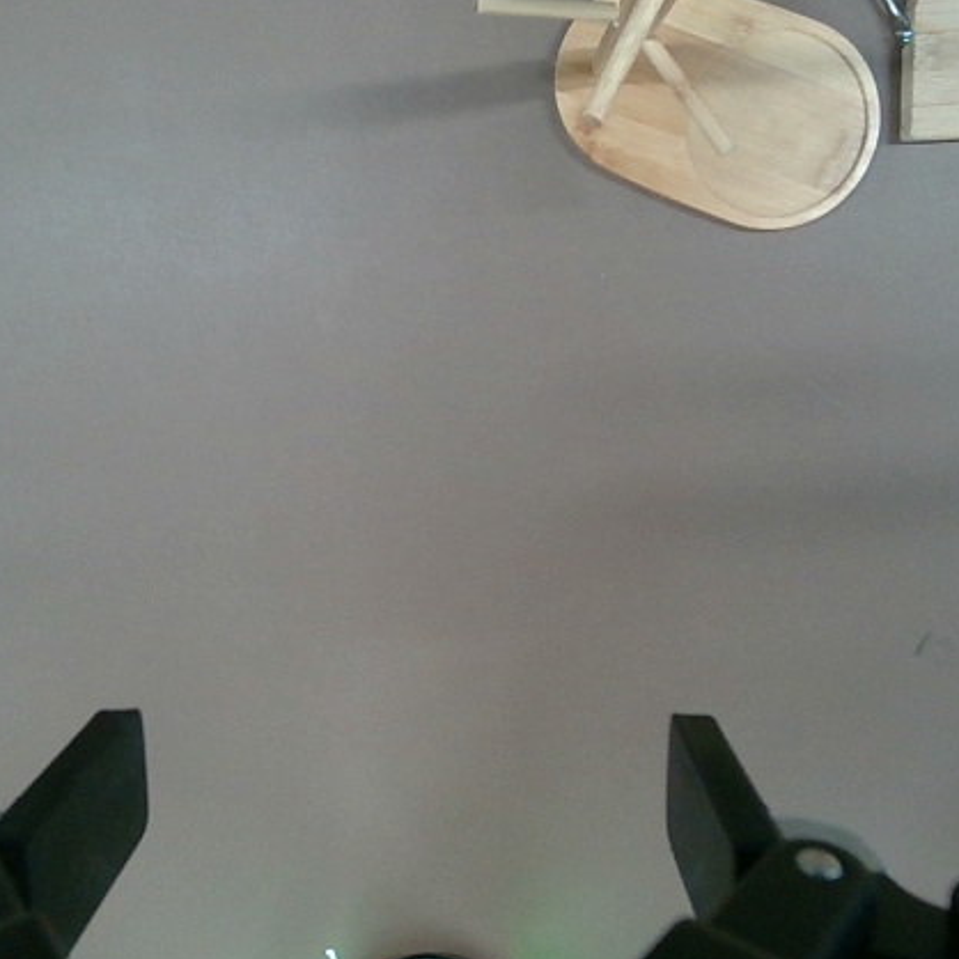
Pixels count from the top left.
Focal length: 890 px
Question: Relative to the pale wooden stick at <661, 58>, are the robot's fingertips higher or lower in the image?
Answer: lower

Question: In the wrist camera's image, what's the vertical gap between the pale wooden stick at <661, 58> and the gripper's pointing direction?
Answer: 23.2 cm up

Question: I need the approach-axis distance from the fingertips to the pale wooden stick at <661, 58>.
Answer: 33.0 cm

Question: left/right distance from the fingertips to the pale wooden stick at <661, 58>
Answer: 11.6 cm to the right

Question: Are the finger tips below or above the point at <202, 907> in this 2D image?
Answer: above

